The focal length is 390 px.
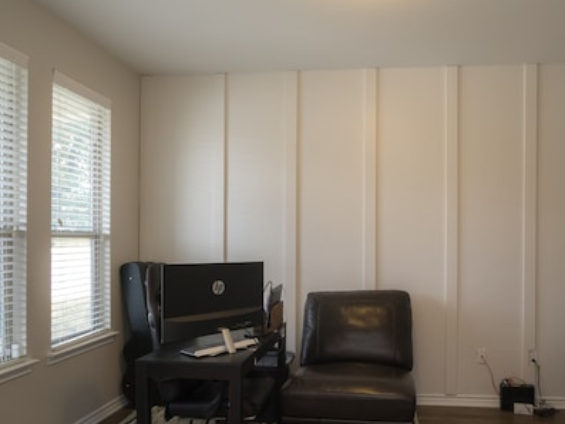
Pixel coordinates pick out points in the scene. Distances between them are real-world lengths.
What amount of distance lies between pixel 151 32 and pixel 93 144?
3.05ft

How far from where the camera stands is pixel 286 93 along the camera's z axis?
3335mm

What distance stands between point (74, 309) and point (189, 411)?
4.02 ft

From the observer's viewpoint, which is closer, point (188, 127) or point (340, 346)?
point (340, 346)

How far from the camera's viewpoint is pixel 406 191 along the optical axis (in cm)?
308

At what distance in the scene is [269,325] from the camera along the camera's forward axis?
2.54m

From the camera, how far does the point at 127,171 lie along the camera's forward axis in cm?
349

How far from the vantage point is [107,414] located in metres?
3.11

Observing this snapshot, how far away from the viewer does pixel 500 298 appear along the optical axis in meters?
2.86

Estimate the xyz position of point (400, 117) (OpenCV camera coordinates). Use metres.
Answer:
(0.99, -0.79, 3.12)

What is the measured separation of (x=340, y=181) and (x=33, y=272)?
7.05 feet

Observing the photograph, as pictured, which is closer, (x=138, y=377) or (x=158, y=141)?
(x=138, y=377)

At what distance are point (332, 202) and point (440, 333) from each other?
4.59 feet

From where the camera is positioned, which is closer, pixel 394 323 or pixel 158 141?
pixel 394 323

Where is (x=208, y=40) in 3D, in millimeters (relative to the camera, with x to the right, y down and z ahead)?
(-500, -1221, 2924)

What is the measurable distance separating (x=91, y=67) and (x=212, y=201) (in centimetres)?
129

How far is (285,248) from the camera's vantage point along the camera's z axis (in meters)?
3.29

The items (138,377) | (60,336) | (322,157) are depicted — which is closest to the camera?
(138,377)

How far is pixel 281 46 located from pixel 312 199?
120 cm

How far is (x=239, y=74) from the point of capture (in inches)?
137

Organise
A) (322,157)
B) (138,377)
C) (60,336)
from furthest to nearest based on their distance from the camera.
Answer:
1. (322,157)
2. (60,336)
3. (138,377)

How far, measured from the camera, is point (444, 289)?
9.72 ft

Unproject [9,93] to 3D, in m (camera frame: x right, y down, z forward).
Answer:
(-1.50, -0.66, 2.47)
